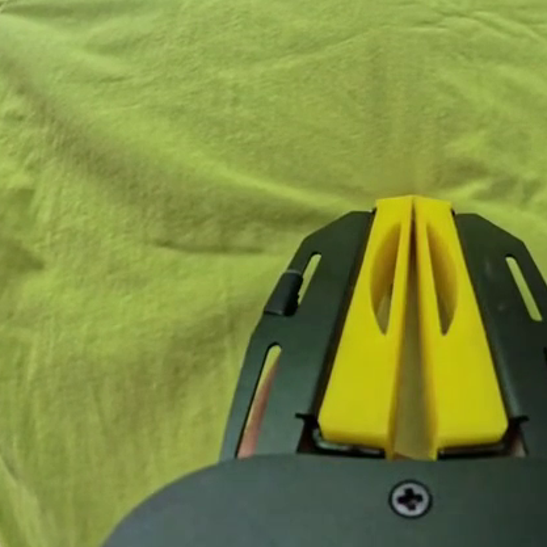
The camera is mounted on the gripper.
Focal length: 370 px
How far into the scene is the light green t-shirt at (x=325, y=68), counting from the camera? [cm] 22.3 centimetres
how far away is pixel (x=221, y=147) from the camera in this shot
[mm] 221 millimetres
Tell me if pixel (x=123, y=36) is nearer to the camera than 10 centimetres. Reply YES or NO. NO
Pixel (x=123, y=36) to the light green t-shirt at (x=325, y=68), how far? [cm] 17.0 centimetres
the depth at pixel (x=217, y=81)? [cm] 23.2 centimetres
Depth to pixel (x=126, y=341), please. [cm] 20.6 centimetres
